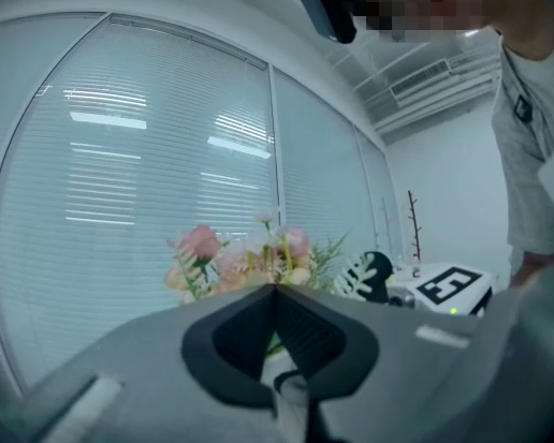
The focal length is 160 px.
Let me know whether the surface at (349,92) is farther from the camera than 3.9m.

No.

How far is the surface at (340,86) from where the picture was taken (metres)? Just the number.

1.57

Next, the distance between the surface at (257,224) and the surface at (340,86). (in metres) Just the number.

2.12

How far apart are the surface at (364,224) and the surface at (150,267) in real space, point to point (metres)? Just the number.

1.40

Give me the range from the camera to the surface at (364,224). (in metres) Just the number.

1.26

